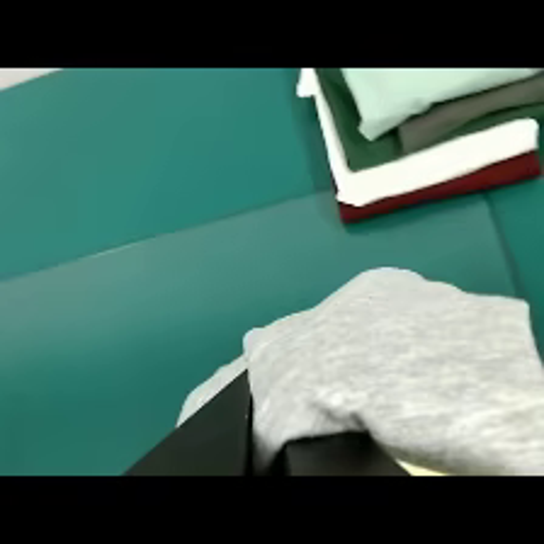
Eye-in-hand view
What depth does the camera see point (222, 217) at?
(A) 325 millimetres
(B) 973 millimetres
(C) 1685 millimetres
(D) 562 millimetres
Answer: (D)
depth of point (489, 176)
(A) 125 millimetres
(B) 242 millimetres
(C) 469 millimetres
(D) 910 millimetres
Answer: (C)
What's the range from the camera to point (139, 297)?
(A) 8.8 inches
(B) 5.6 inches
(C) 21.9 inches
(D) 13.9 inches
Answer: (C)
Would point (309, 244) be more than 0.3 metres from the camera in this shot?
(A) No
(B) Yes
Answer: (B)
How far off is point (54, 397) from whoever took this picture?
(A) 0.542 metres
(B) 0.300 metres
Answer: (A)
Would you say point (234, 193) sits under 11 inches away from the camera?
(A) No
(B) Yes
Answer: (A)
